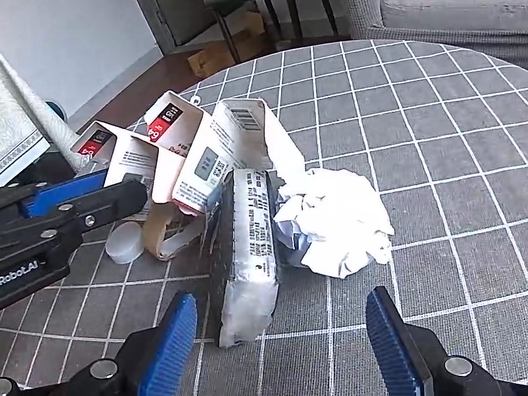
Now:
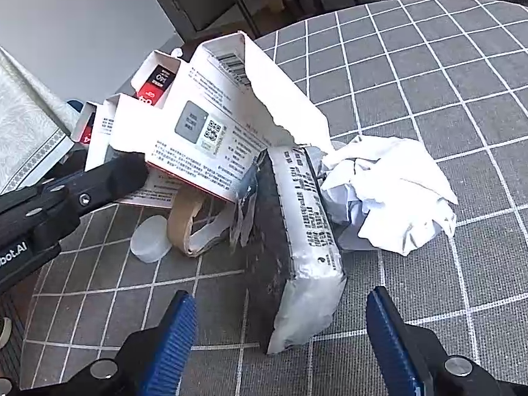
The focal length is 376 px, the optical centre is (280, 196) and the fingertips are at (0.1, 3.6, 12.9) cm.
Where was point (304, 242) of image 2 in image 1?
[247, 252]
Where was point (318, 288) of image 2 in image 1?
[253, 290]
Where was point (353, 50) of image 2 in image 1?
[323, 85]
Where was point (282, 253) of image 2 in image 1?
[228, 259]
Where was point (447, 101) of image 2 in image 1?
[401, 139]
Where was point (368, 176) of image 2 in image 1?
[311, 213]
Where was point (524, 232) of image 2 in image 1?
[456, 257]
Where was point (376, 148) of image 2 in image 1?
[325, 183]
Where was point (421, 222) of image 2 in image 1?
[357, 251]
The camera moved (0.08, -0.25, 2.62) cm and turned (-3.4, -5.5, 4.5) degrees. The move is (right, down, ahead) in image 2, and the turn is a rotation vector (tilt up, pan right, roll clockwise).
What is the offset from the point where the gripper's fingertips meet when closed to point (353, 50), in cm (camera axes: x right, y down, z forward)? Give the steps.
In image 1: (323, 85)
Lens distortion: too large to triangulate
Estimated depth ≈ 28.4 cm
Right of the camera ≈ 5.9 cm
Down from the camera ≈ -11.8 cm
From the fingertips = (right, down, depth) - fingertips = (5.9, -11.8, 28.4) - (0.1, 3.6, 12.9) = (5.8, -15.4, 15.5) cm
Between the fingers? no
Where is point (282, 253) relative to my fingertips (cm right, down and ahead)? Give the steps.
In image 1: (228, 259)
Lens distortion: small
With the camera's turn undone = (228, 259) rotated by (3.4, 5.5, -4.5) degrees = (269, 238)
Shift in y = 238 - 253 = -15 px
Pixels from centre = 238 - 196 = 42 px
Depth = (focal length · move down - pixels from centre · move ahead) / shift = (376 · (-0.25) - 42 · 2.62) / (-15) = (-94 - 110.04) / (-15) = -204.04 / (-15) = 13.6 cm
Right of the camera = (x - centre x) · depth / focal length = (282 - 280) · 13.6 / 376 = 0.1 cm
Down from the camera = (y - centre y) · depth / focal length = (253 - 196) · 13.6 / 376 = 2.1 cm
From the fingertips = (right, down, depth) - fingertips = (0.1, 2.1, 13.6) - (0.1, 3.6, 12.9) = (0.0, -1.5, 0.7) cm
Between the fingers? maybe
